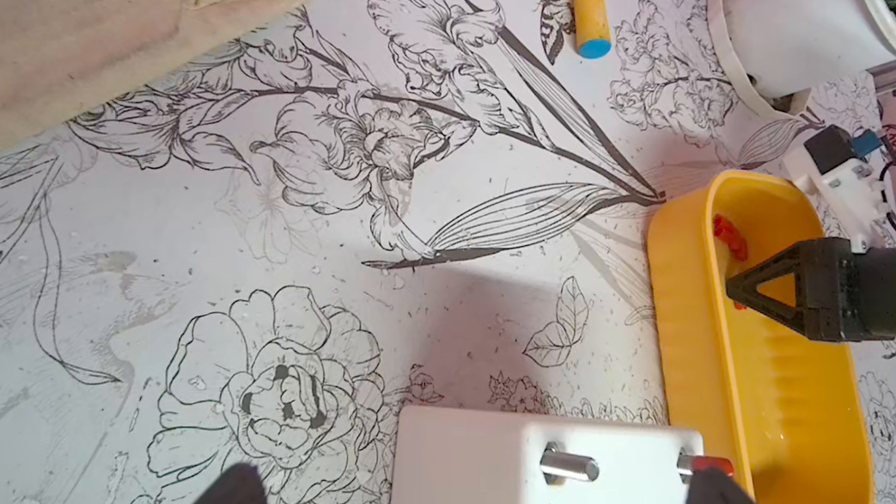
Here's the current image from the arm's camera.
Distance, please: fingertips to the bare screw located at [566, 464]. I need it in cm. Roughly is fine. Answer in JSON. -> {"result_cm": 13}
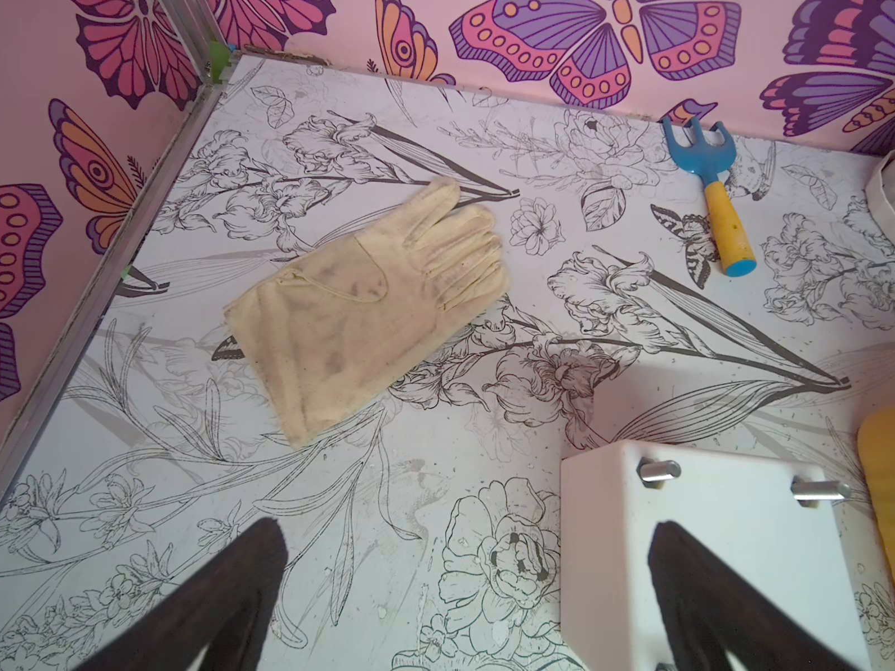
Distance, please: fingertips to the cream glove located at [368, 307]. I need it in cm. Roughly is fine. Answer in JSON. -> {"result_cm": 25}
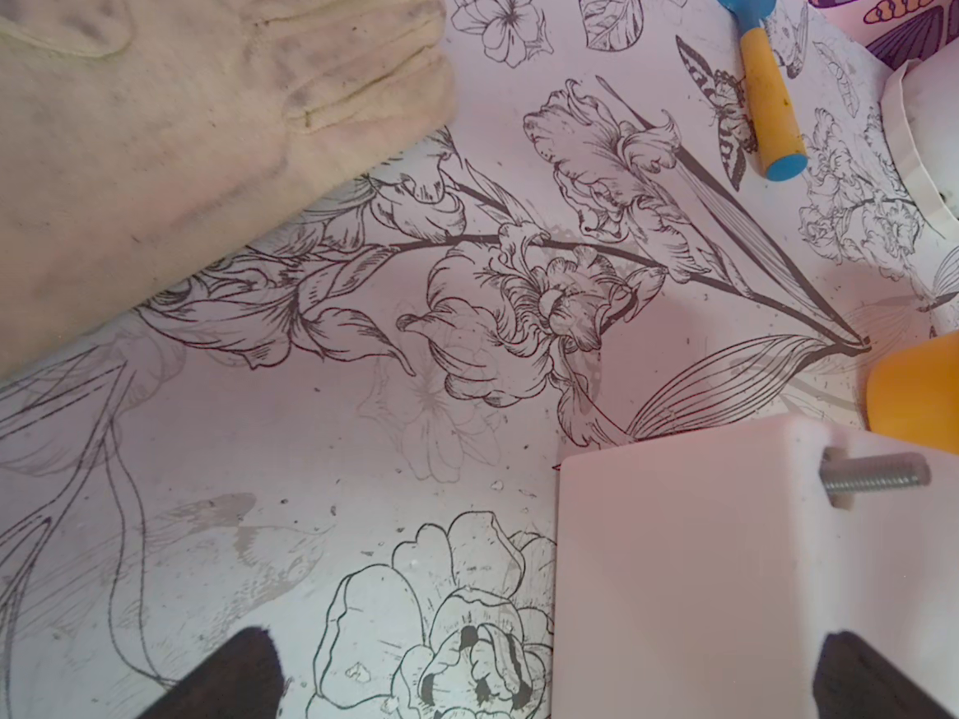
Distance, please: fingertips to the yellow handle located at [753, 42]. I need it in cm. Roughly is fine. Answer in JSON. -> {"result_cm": 39}
